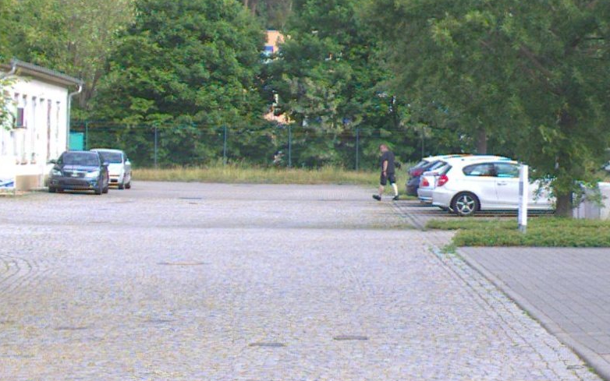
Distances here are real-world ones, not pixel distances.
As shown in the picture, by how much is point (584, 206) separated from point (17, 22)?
1161 inches

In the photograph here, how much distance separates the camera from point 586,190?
2187 inches

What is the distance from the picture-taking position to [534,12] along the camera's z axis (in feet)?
175

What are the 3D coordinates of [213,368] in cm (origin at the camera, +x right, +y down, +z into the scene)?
(-68, 130, 1979)

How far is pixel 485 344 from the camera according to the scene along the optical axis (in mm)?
22505

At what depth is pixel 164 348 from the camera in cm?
2156

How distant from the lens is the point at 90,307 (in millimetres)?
26429

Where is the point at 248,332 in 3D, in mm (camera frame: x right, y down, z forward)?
(-493, 1231, 23361)

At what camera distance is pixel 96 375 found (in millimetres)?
18915

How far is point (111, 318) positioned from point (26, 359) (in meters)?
4.66

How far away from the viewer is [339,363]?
20.3m

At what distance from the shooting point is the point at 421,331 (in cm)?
2380

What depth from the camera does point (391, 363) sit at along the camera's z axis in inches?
799

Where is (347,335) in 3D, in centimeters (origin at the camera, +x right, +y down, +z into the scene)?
(37, 126, 2341)
